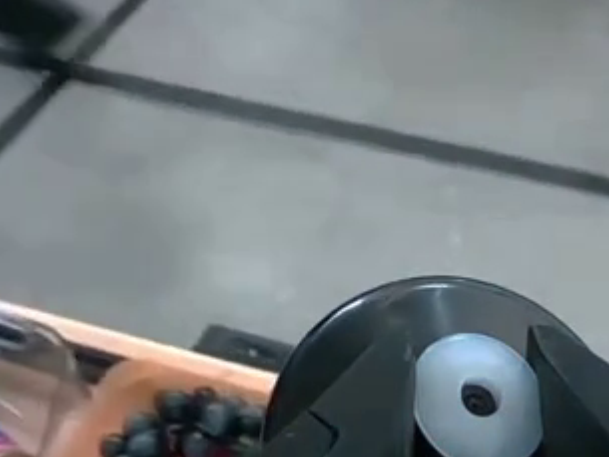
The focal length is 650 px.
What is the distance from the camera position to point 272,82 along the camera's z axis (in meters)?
2.025

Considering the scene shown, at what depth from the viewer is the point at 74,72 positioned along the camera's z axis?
2.123m

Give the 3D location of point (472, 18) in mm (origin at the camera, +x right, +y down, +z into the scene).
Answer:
(568, -707, 2145)

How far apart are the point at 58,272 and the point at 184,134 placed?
513 mm

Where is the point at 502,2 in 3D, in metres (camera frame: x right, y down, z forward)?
(0.685, -0.783, 2.186)

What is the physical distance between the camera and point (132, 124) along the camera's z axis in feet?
6.414

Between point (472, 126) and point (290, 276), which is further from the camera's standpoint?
point (472, 126)

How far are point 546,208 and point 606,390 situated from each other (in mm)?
1660

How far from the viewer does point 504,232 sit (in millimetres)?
1586

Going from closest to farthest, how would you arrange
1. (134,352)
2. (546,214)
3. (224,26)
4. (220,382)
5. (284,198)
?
(220,382)
(134,352)
(546,214)
(284,198)
(224,26)

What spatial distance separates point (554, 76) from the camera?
76.10 inches

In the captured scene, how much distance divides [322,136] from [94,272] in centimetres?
69.0

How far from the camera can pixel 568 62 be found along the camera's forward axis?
6.451 feet

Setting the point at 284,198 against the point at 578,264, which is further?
the point at 284,198

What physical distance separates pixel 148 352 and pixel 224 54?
1.772 m

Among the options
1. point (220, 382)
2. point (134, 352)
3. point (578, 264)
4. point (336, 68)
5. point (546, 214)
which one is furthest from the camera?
point (336, 68)

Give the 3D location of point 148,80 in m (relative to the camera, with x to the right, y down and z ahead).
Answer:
(-0.450, -0.441, 2.073)

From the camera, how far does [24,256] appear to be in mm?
1691

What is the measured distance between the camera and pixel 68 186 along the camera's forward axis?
1.823 meters

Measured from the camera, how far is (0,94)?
2.081 meters

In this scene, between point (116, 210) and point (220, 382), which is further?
point (116, 210)

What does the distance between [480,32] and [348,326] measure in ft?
7.094
